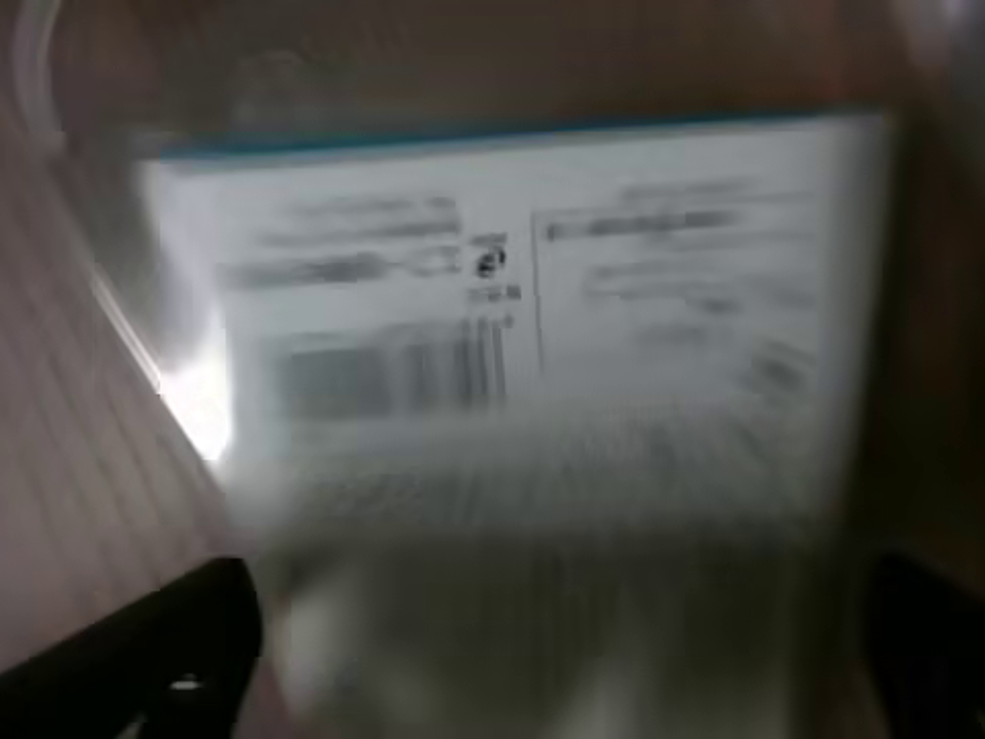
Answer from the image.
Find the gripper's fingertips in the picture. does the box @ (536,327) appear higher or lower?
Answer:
Higher.
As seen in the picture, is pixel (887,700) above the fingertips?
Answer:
No.
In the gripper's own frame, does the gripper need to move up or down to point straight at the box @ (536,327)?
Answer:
Up.
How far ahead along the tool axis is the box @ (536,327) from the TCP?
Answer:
2.1 in.
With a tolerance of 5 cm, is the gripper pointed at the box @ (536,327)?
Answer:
Yes.
